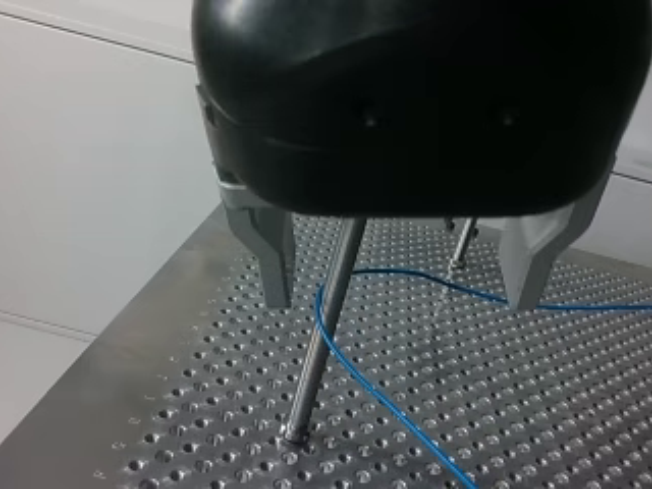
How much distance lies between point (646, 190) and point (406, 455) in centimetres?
103.2

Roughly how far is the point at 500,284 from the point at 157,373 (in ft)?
1.22

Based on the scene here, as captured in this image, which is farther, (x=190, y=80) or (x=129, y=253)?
(x=129, y=253)

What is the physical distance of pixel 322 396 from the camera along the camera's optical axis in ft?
1.25

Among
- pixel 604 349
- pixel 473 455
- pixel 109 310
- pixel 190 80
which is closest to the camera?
pixel 473 455

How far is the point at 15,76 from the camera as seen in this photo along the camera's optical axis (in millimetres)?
1248

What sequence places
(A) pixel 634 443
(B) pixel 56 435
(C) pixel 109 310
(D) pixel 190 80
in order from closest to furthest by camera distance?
(B) pixel 56 435 → (A) pixel 634 443 → (D) pixel 190 80 → (C) pixel 109 310

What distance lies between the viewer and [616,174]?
3.861 ft

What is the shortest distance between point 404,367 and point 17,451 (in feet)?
0.80

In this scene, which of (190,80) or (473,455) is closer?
(473,455)

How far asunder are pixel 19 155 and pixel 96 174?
0.16m

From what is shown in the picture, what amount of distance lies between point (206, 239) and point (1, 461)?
0.29 m

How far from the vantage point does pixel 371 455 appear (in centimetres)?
34.2

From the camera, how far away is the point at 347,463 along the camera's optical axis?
332 millimetres

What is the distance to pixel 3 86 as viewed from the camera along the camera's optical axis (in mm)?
1259

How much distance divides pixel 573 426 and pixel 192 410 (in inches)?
9.99

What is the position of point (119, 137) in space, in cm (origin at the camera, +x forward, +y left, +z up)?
(127.0, 41.2, 21.3)

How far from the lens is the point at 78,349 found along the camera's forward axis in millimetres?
1435

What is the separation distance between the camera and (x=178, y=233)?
133.9 centimetres

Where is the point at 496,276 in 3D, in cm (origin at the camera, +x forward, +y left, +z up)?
(63.1, -17.6, -3.3)

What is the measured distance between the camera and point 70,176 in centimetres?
131.8

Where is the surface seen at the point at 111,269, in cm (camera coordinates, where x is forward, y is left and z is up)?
(139.4, 47.4, -5.7)

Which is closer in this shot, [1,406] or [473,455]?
[473,455]
